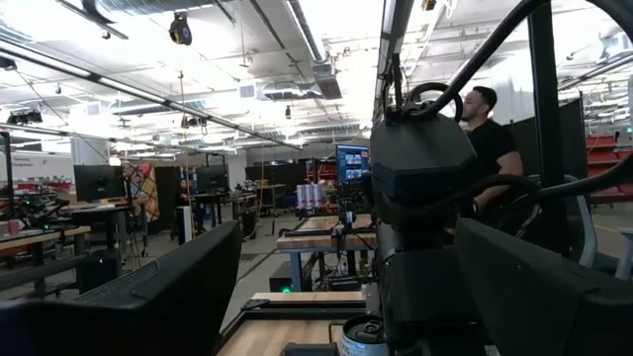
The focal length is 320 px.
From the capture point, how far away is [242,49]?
417.2cm

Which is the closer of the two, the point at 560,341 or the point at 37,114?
the point at 560,341

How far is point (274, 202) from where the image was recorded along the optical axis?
211.38 inches

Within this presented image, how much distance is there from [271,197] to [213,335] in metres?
5.488

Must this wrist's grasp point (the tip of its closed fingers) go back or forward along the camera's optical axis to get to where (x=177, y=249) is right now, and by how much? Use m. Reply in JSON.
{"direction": "back", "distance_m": 0.029}

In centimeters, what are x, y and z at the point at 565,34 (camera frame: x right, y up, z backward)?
(286.9, 170.5, -368.6)

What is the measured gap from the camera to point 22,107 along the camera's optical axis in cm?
499.5

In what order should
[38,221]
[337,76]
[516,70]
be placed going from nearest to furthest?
[38,221]
[516,70]
[337,76]

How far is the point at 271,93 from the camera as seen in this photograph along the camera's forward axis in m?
5.254

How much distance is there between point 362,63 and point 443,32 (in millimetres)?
1141

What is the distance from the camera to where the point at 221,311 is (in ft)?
0.292

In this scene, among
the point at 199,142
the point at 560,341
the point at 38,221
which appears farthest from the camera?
the point at 199,142

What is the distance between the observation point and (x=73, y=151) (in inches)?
197.89

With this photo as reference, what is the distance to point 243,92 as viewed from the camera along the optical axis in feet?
17.216

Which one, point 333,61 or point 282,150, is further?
point 282,150

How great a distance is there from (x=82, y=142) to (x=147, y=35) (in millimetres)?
2656

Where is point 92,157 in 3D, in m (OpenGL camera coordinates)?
(-3.718, 0.374, -5.211)

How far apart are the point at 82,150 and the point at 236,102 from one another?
2.610 meters

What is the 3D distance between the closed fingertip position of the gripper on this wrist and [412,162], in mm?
90

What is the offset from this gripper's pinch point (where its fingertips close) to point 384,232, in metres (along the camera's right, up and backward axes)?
(0.040, -0.021, -0.136)

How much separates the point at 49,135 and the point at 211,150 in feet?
8.114

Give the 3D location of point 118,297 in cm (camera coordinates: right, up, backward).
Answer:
(-3.7, -2.1, -5.8)

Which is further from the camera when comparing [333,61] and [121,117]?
[121,117]

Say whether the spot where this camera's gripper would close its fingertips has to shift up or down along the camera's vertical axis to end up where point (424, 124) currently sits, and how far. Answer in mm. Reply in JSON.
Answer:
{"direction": "up", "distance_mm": 55}

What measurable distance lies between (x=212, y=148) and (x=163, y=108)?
1016 millimetres

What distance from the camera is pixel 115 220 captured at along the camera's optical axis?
12.290 feet

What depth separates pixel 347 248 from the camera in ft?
5.582
